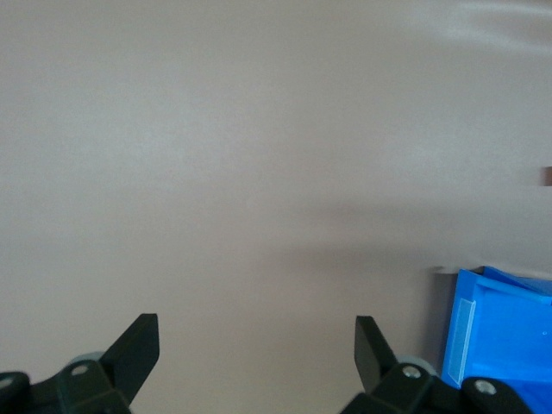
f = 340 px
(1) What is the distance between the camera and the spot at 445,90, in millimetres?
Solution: About 588 mm
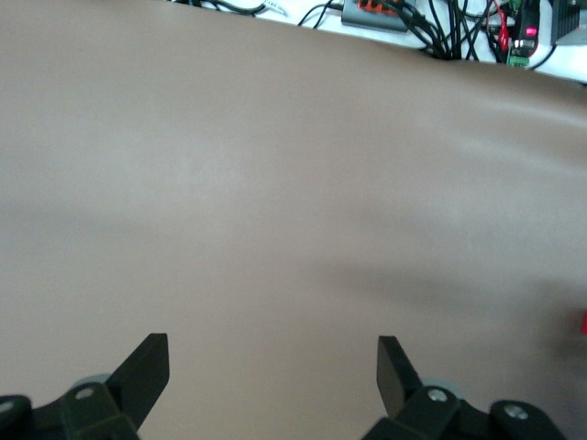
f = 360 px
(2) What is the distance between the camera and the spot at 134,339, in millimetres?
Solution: About 529 mm
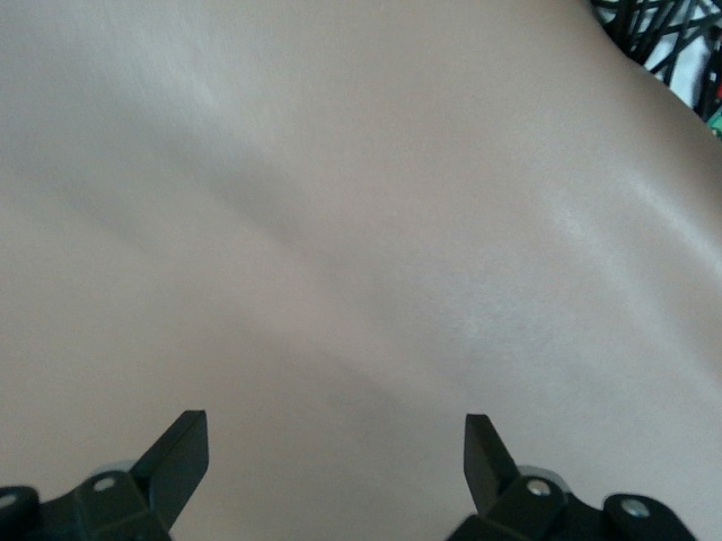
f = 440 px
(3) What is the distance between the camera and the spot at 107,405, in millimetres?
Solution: About 308 mm
